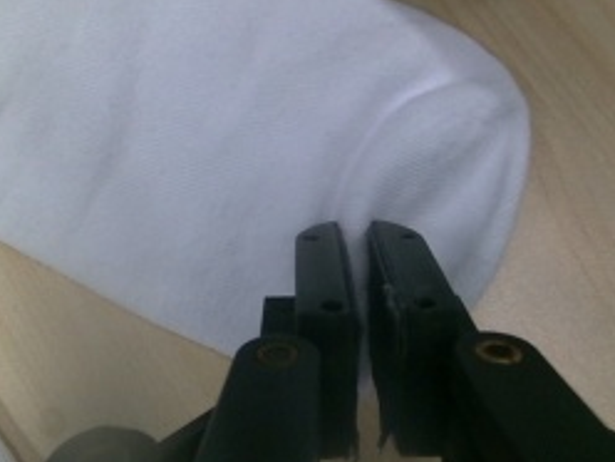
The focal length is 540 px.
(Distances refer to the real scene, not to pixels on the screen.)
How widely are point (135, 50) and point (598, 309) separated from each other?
0.11m

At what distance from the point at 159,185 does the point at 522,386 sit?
85mm

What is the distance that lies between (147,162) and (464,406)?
8.4cm

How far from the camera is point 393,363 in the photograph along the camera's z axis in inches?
3.06

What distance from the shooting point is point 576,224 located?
0.11 metres

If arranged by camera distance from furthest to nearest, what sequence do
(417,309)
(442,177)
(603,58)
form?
(603,58), (442,177), (417,309)

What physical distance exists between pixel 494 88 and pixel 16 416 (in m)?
0.12

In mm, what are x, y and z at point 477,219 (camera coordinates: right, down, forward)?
(30, -2, 96)

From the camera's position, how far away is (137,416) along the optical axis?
4.46 inches

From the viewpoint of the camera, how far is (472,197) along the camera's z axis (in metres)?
0.09

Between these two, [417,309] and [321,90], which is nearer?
[417,309]

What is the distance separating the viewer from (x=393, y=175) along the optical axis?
3.75 inches

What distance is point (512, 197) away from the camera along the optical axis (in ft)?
0.36

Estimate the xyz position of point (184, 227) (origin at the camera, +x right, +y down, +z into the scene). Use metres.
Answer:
(-0.027, -0.001, 0.117)

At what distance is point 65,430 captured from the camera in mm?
114

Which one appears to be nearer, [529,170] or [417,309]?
[417,309]

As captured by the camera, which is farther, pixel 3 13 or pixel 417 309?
pixel 3 13

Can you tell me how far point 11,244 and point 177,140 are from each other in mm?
44

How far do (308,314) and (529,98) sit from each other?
0.07 metres

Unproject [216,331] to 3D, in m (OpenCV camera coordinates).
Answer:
(-0.019, 0.021, 0.114)

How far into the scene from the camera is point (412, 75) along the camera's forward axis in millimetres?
96

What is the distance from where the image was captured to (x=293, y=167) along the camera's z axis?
0.10 meters

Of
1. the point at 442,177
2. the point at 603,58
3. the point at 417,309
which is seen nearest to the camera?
the point at 417,309
